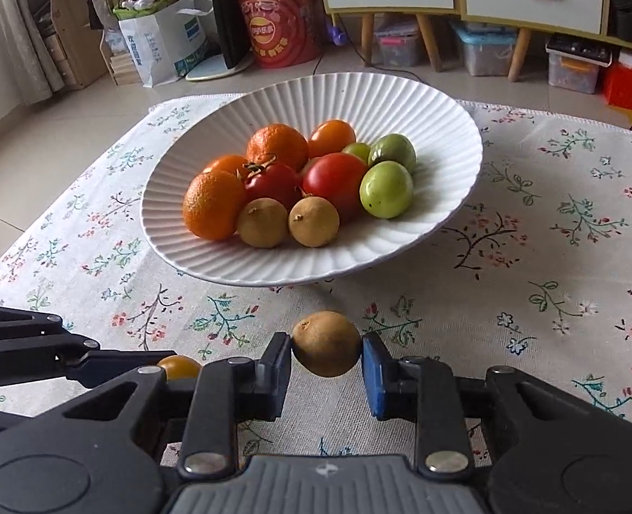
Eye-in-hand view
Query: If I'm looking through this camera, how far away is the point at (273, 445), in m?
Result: 0.163
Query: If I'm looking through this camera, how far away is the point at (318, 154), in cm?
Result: 25.4
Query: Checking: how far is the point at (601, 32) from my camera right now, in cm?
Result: 70.3
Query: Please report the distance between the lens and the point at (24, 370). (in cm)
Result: 13.7
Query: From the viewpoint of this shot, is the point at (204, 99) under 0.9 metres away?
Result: yes
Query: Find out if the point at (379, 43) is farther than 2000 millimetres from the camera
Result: no
